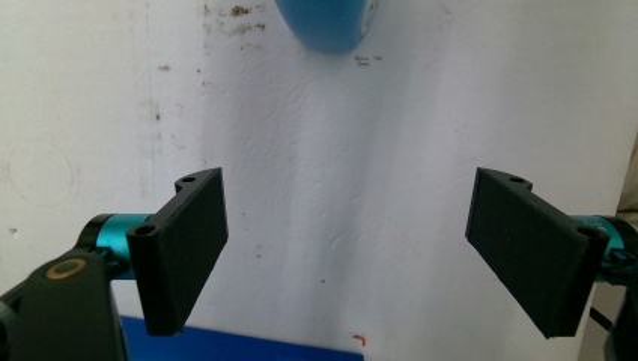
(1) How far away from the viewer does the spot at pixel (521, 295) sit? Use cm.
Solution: 8.1
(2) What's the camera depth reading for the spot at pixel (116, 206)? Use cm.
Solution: 23.1
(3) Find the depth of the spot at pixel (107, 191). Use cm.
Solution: 23.0
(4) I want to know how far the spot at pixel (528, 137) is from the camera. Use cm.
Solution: 19.6
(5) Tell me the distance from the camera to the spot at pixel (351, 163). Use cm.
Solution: 20.9
